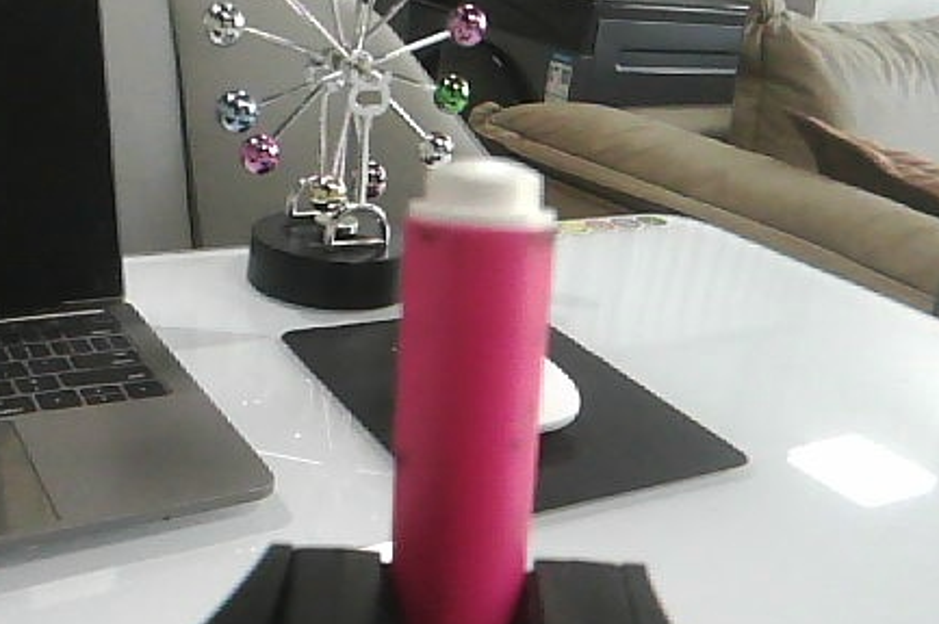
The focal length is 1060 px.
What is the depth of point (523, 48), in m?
1.95
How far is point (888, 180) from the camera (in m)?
1.31
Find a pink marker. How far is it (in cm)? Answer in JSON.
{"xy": [480, 235], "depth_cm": 9.4}
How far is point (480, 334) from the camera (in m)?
0.10
